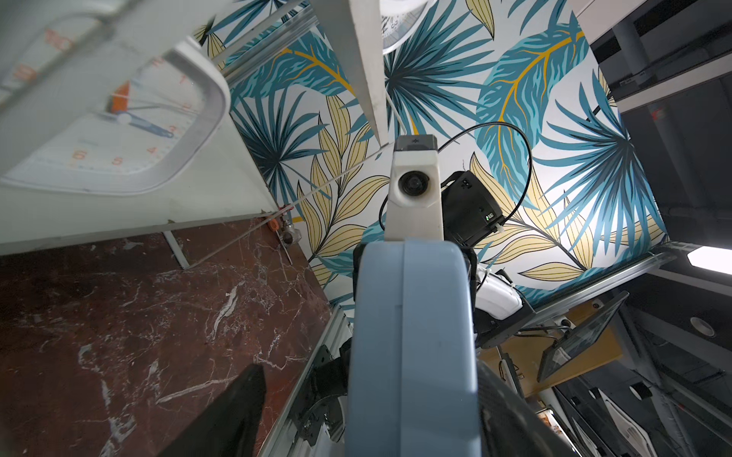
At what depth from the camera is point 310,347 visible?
0.576 metres

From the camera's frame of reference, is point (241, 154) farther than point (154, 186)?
Yes

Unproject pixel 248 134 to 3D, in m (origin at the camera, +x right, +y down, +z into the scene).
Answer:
(-0.365, -0.272, 0.796)

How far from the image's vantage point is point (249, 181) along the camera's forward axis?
0.320 m

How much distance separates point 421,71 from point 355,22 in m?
0.736

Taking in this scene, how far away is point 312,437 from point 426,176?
47.0cm

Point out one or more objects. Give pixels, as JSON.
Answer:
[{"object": "light blue rounded-square plastic clock", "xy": [407, 337]}]

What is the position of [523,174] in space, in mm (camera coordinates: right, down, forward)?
(444, -138, 719)

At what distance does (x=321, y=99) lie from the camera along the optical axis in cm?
76.5

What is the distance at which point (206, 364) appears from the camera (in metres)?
0.337

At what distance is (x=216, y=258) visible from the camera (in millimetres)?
439

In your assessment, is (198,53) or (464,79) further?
(464,79)

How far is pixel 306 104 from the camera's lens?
30.34 inches

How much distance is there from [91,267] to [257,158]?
1.930 ft

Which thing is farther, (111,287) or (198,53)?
(111,287)

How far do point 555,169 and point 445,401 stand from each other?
83.9 centimetres

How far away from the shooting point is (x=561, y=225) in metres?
0.730

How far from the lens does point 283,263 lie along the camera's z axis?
2.098 ft
